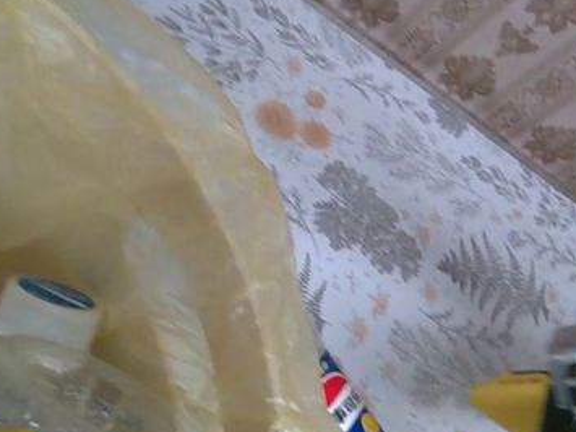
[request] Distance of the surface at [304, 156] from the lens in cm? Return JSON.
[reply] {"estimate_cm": 57.1}
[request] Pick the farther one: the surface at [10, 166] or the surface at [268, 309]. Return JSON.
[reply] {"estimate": "surface at [10, 166]"}
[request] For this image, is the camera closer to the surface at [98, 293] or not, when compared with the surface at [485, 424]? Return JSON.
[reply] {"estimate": true}
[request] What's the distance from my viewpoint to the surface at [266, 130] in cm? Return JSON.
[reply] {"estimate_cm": 56.1}
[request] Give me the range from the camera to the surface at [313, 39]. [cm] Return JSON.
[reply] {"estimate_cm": 63.4}
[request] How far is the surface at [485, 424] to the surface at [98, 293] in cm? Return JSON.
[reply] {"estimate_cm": 45.9}
